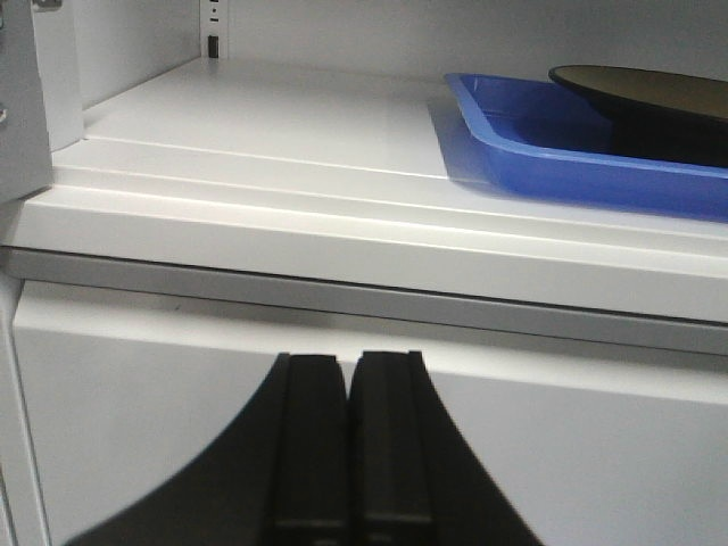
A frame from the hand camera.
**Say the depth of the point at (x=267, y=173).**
0.313 meters.

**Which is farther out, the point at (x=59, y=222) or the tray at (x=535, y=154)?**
The tray at (x=535, y=154).

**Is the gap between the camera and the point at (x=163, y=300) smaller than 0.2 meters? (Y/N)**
N.

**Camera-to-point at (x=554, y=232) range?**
0.272 meters.

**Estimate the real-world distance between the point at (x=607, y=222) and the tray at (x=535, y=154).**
0.050 meters.

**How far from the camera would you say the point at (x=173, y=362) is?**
0.282 meters.

